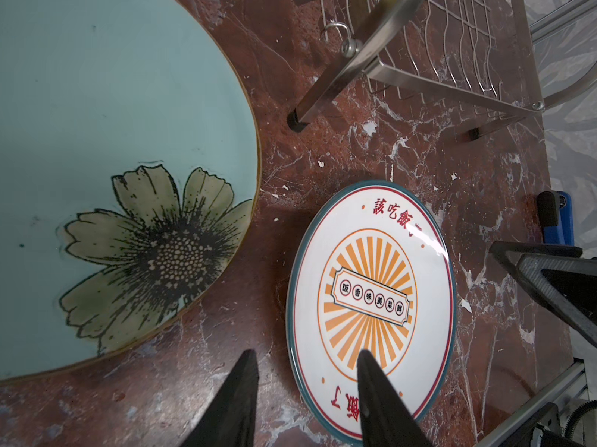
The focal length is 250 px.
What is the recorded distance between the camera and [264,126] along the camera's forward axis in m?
0.196

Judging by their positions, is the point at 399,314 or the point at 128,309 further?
the point at 399,314

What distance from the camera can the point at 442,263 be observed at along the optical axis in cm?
26.0

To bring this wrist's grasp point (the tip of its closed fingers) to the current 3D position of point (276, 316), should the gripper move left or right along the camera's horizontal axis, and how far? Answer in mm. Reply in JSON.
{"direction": "left", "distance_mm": 20}

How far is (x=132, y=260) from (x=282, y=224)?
0.316 ft

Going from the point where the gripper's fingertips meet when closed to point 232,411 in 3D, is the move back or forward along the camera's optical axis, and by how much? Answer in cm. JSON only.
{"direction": "back", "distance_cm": 2.6}

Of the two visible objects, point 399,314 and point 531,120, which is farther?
point 531,120

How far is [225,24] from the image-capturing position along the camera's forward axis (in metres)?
0.189

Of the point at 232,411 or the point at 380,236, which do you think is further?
the point at 380,236

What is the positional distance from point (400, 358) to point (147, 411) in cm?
20.3

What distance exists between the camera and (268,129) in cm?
19.8

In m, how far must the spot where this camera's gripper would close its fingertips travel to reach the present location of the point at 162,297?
0.088

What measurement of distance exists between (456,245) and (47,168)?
0.377 meters

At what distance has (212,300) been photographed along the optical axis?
0.165 metres

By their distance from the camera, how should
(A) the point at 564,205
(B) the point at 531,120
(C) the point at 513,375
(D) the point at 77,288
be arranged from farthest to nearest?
(B) the point at 531,120
(A) the point at 564,205
(C) the point at 513,375
(D) the point at 77,288

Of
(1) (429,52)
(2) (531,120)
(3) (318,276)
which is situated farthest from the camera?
(2) (531,120)

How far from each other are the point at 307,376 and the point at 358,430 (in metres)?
0.063

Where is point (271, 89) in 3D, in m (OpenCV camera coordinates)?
(-0.021, -0.101, 0.203)

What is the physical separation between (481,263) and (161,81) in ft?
1.335

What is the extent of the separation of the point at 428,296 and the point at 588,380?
23.61 inches

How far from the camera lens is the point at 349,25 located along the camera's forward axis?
255 mm

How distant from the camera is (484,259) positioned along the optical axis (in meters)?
0.344

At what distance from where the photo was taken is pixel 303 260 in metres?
0.175

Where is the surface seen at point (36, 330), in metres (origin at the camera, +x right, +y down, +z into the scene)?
(-0.113, 0.043, 0.115)

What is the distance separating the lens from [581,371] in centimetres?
50.0

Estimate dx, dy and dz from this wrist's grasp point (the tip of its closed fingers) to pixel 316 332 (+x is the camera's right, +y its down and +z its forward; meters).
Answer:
(0.010, 0.027, 0.096)

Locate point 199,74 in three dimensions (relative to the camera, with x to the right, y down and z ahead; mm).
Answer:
(-60, -86, 157)
